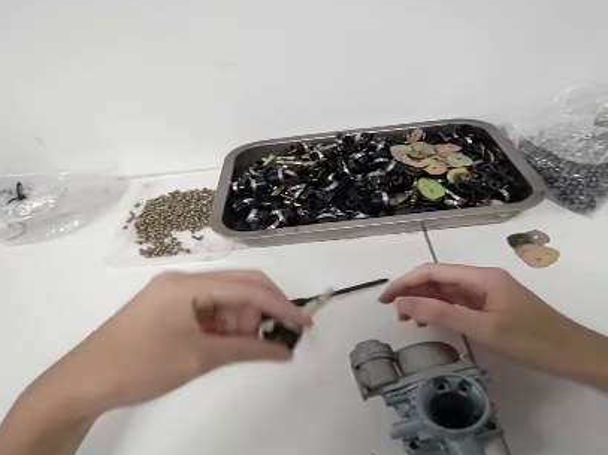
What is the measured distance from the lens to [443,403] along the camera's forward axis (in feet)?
0.90

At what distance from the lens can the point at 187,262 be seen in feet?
1.52

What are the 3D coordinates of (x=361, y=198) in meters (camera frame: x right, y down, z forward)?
(0.055, -0.037, 0.445)

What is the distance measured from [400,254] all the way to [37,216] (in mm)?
390

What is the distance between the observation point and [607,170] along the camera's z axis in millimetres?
440

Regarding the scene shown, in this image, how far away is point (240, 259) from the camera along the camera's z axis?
1.503ft

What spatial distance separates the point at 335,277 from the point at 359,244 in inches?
2.53

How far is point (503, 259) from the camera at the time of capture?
1.367 ft

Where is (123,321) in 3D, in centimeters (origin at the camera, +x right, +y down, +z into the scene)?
(-8.7, 5.9, 24.4)

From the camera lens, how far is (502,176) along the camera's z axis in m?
0.46

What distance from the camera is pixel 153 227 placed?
524 mm

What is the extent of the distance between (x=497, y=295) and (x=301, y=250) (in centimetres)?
20.4

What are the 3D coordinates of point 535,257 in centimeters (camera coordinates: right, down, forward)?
(20.3, 3.4, 41.3)

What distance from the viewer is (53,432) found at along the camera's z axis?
9.10 inches

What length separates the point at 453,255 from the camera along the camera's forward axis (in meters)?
0.43

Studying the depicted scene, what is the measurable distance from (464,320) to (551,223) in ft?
0.73

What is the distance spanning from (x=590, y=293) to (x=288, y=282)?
24.3 centimetres
